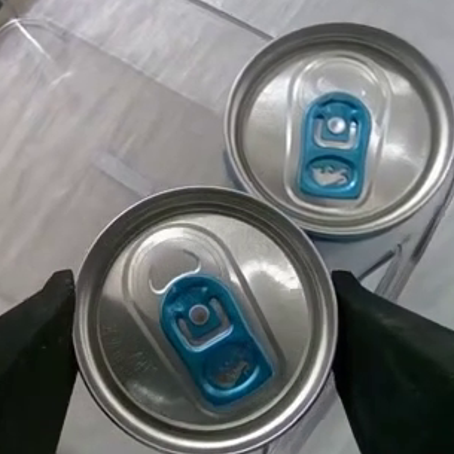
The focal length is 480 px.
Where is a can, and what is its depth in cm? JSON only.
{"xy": [343, 127], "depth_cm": 11.7}
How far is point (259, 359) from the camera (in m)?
0.098
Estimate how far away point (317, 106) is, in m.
0.117
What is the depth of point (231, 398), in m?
0.096
